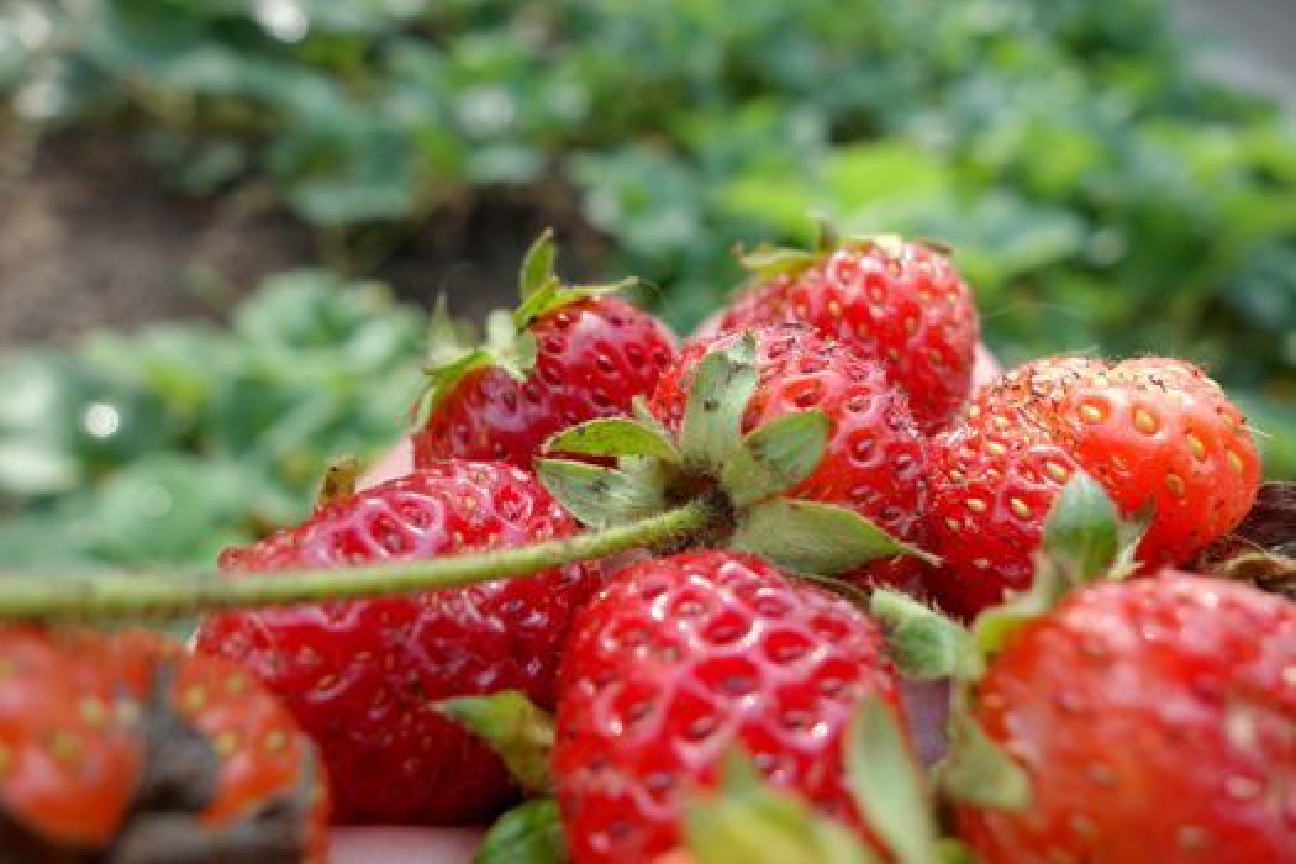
The camera is separated from the ripe strawberry at (411,635) by 14.4 centimetres.
Measured from the camera, the spot at (603,339) is 17.4 centimetres away.
The camera is separated from the green leaf at (815,536) by 14.6 centimetres.
Comparing the spot at (238,645) with the spot at (645,341), the nearer to the camera is the spot at (238,645).
Measured point to point, the ripe strawberry at (411,635) and the green calyx at (719,472) are 2.3 centimetres apart.
